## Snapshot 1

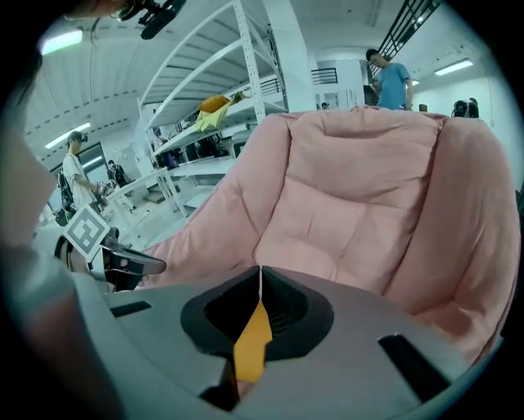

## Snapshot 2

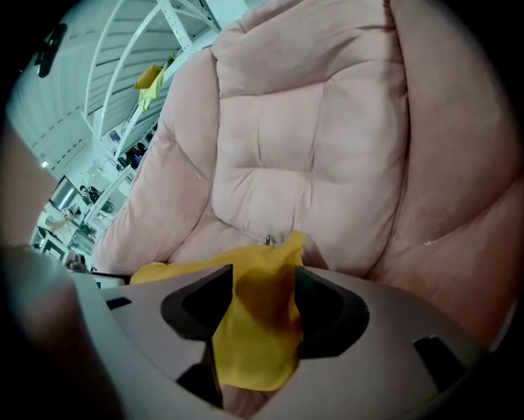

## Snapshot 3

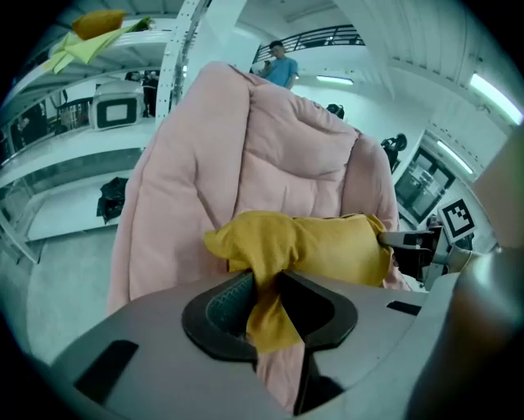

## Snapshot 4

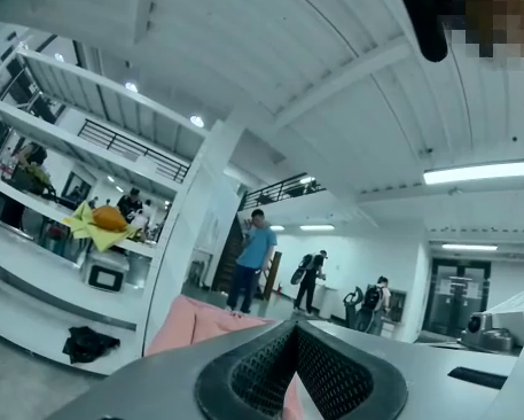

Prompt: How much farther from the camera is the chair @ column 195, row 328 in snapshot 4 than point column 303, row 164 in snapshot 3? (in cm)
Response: 37.9cm

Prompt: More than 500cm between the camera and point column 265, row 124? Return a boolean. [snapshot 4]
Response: false

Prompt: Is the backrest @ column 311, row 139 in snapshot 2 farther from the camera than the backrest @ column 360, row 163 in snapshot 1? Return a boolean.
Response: false

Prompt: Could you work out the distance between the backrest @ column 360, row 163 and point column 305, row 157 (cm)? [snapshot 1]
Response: roughly 13.0cm

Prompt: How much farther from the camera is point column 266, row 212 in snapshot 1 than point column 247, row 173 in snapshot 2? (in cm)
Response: 13.0cm

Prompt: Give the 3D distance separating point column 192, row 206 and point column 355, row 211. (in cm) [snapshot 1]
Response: roughly 170.9cm

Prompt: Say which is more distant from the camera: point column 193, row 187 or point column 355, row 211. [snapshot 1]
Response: point column 193, row 187

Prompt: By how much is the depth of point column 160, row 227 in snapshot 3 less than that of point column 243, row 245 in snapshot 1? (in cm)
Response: 24.7cm

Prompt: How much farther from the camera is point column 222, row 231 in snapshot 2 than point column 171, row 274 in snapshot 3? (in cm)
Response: 18.4cm

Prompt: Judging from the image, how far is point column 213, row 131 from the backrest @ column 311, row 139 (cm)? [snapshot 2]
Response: roughly 22.5cm

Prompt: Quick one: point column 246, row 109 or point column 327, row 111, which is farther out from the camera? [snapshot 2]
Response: point column 246, row 109

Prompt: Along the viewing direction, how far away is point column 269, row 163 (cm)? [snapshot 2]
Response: roughly 21.4cm

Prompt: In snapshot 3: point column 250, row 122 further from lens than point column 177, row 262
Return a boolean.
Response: true

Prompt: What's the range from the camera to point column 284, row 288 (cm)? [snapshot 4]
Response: roughly 446.2cm

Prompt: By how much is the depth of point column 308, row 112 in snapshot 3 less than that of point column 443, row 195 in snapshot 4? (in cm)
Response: 134.5cm

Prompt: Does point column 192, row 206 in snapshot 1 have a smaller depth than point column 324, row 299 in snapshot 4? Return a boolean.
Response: true

